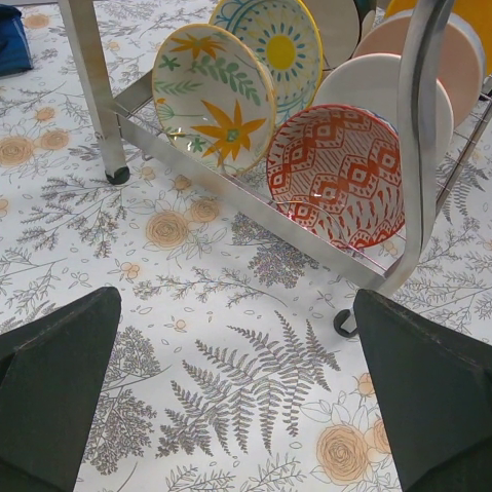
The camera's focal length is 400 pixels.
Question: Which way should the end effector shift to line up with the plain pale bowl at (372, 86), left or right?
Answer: right

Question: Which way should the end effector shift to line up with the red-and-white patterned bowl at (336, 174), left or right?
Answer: right

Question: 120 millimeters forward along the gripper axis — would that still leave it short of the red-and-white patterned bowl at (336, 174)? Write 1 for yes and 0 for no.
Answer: 1

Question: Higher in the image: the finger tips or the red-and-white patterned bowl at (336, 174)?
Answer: the red-and-white patterned bowl at (336, 174)

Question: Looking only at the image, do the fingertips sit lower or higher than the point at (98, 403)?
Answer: higher

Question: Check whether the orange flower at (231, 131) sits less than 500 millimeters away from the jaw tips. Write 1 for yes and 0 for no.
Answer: 1

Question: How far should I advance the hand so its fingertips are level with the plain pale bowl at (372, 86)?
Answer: 215 millimeters

